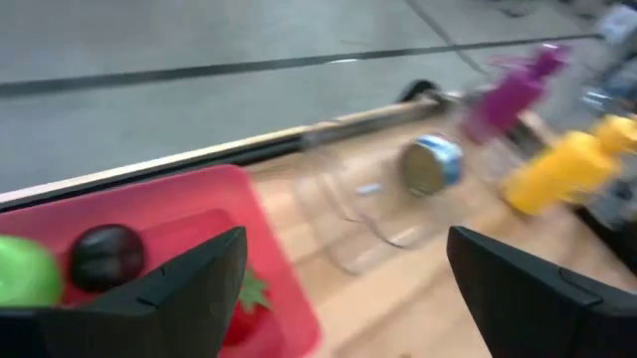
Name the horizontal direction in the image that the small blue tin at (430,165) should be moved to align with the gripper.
left
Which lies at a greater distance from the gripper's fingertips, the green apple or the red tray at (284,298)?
green apple
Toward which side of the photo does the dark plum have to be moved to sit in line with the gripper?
right
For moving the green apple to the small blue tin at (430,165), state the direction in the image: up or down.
up
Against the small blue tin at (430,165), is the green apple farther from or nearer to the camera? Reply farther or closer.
closer
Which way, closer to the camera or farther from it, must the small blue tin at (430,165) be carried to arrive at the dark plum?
closer
